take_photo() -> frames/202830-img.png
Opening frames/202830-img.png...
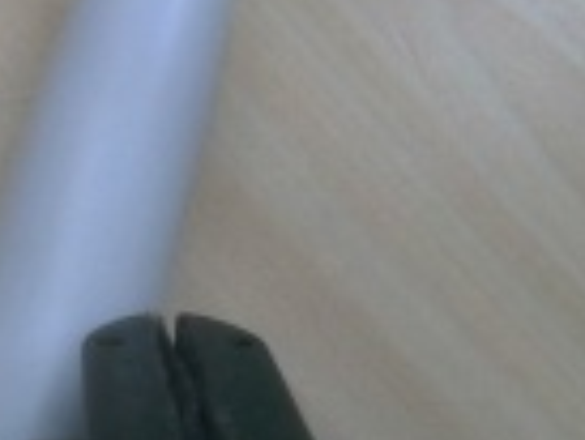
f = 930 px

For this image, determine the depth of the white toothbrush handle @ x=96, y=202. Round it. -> 11 cm
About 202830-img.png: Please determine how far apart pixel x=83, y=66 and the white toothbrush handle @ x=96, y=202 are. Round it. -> 4 cm
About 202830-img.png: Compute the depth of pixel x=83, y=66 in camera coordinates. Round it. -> 14 cm
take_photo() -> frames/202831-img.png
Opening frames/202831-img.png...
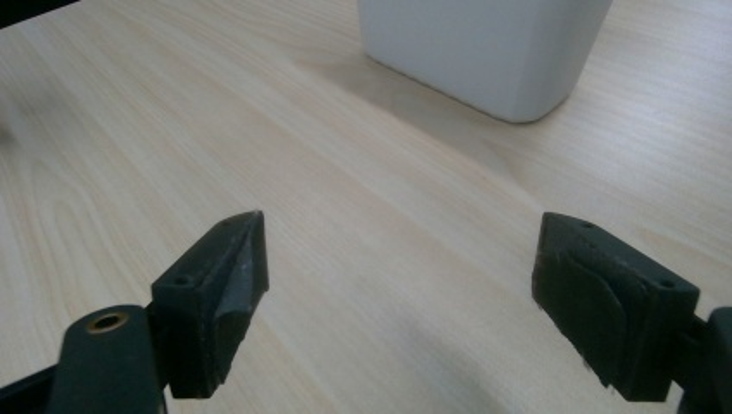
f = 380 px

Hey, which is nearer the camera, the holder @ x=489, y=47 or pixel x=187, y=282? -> pixel x=187, y=282
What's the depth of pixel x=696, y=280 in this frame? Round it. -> 15 cm
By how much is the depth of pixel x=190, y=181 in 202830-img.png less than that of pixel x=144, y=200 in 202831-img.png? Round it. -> 6 cm
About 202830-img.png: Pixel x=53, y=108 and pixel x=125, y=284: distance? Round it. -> 4 cm
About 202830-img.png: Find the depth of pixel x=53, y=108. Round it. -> 14 cm
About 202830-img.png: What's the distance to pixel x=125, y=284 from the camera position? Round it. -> 11 cm
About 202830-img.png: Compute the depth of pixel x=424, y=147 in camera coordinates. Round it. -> 17 cm
